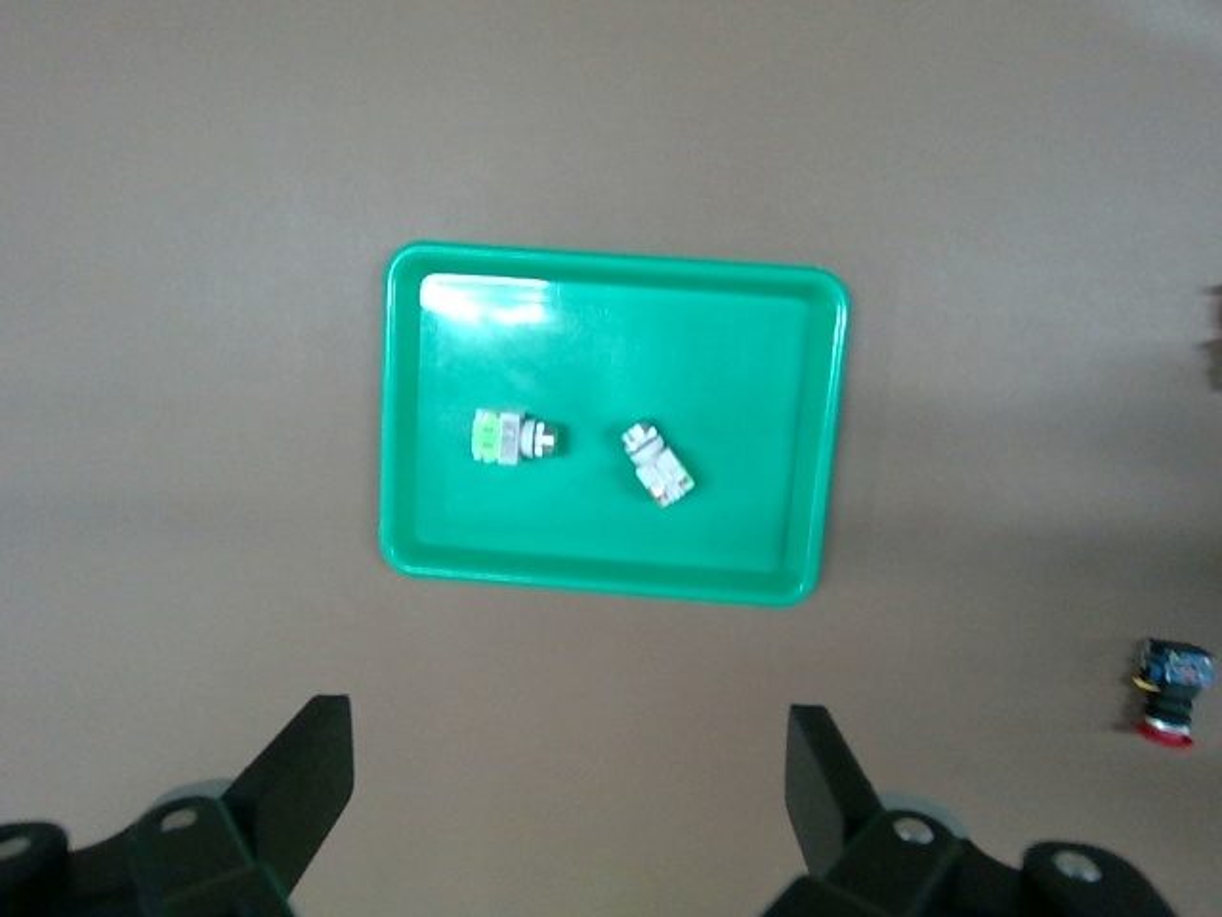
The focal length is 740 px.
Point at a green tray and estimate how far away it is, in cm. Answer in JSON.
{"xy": [715, 352], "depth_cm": 56.2}
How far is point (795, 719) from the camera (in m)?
0.14
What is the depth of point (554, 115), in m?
0.54
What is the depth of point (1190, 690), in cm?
56.6
